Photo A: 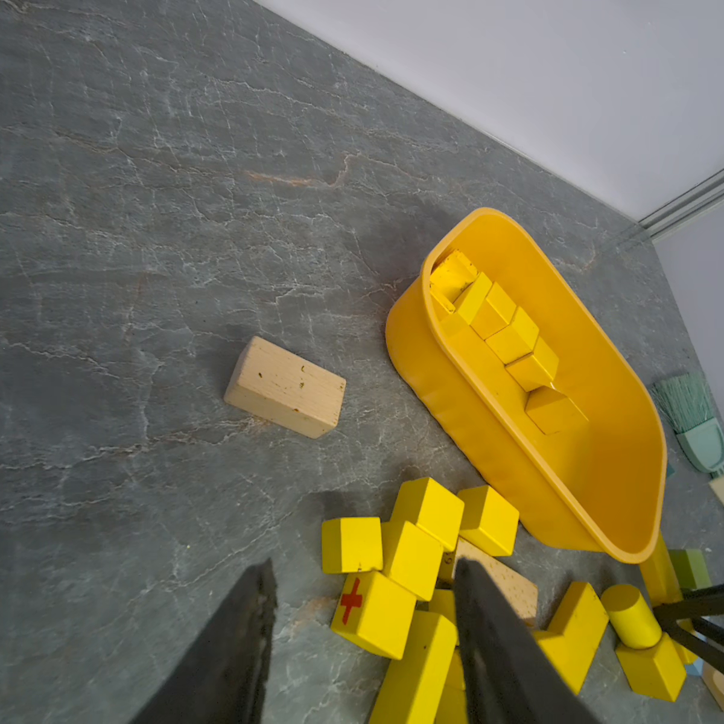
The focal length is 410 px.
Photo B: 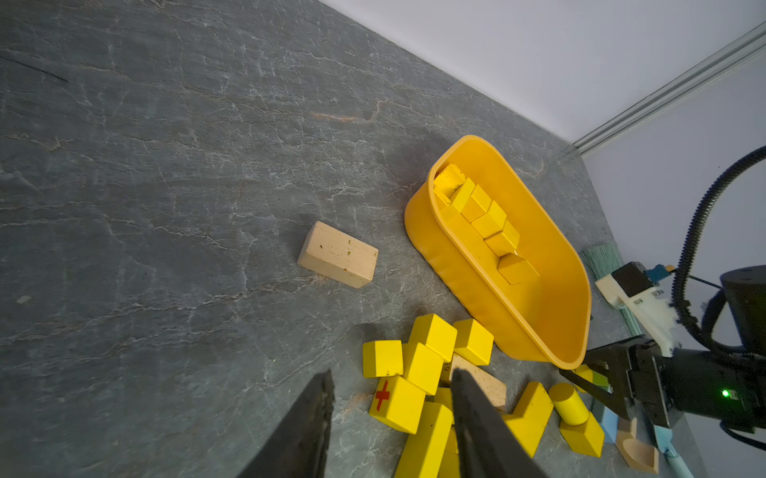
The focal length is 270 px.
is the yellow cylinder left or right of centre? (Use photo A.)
Right
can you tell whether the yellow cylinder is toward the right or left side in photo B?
Right
